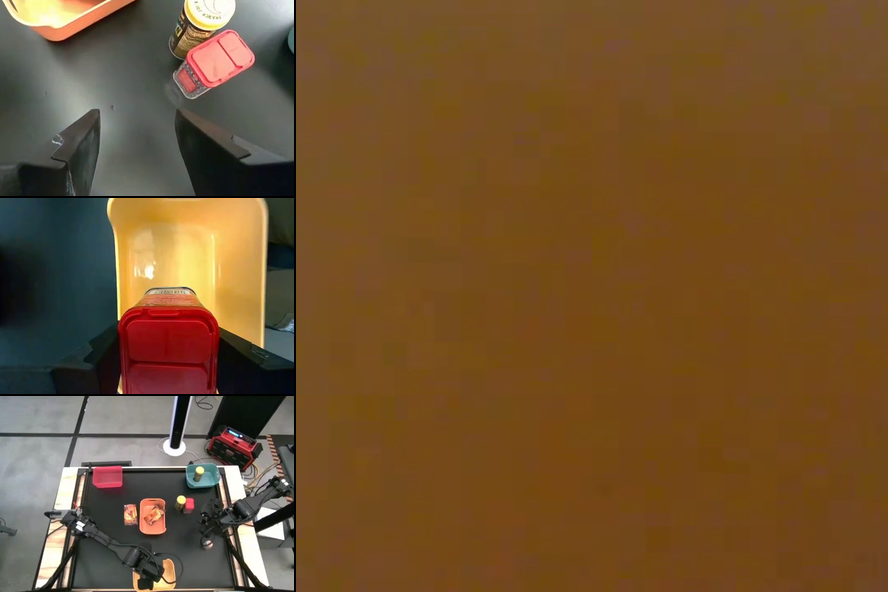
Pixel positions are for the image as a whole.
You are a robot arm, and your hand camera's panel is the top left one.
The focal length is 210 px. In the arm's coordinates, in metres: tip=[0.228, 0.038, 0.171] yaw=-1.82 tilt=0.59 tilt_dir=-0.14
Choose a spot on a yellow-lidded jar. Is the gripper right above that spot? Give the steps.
Yellow-lidded jar: pixel (200, 18)
Going straight down, the gripper lands at: (141, 126)
Gap right in the image ~ 0.059 m
Gap up in the image ~ 0.104 m
Image right, in the arm's axes = (cos(yaw), sin(yaw)) = (cos(-1.82), sin(-1.82)) = (-0.247, -0.969)
Image up, in the arm's axes = (-sin(yaw), cos(yaw)) = (0.969, -0.247)
Move = gap right * image right + gap up * image up = 0.059 * (-0.247, -0.969) + 0.104 * (0.969, -0.247) = (0.086, -0.083) m
New position = tip + move = (0.228, 0.038) + (0.086, -0.083) = (0.314, -0.045) m
Distance to move = sqrt(0.086**2 + (-0.083)**2) = 0.120 m
Lined up (within 0.02 m)? 0.120 >= 0.02, so no
